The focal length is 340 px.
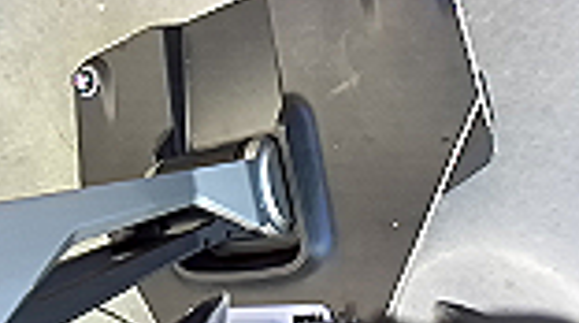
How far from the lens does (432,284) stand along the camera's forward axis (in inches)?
26.17

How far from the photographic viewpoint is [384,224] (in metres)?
0.39

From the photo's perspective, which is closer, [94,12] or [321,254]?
[321,254]

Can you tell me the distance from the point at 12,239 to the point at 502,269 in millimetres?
721

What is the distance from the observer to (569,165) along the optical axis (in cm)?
58.0

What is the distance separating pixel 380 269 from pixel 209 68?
0.41 metres

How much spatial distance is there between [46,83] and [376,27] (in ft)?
3.46

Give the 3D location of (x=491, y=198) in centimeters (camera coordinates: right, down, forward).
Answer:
(37.5, 6.9, 62.3)

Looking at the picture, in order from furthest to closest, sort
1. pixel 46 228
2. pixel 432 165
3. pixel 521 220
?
pixel 521 220 > pixel 432 165 > pixel 46 228

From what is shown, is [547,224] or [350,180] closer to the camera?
[350,180]

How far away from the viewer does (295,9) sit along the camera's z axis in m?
0.46

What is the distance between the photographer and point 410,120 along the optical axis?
1.268 feet

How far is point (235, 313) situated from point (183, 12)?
0.71 m

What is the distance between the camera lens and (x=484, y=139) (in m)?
0.38

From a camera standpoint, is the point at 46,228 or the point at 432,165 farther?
the point at 432,165

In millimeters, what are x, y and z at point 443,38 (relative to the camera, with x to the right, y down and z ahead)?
(176, -140, 380)

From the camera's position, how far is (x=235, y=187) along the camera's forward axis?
337 millimetres

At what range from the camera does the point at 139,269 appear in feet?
0.81

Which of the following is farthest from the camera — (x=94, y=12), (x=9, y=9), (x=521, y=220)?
(x=9, y=9)

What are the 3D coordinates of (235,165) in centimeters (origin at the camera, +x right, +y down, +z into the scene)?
(-5.5, 0.4, 34.3)

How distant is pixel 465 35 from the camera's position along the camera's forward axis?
1.221 ft

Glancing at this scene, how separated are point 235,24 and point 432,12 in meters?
0.31

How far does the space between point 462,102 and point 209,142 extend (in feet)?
1.19
